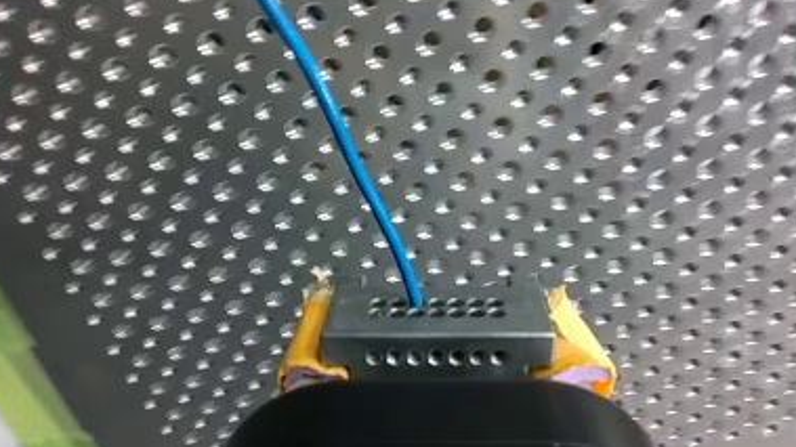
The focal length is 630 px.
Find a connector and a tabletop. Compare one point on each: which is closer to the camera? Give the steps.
Connector: at (440, 336), depth ≈ 11.0 cm
Tabletop: at (660, 114), depth ≈ 25.2 cm
Comparison: 11.0 < 25.2
Closer to the camera: connector
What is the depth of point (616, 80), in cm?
24.6
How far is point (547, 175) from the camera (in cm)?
26.7
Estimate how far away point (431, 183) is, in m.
0.270
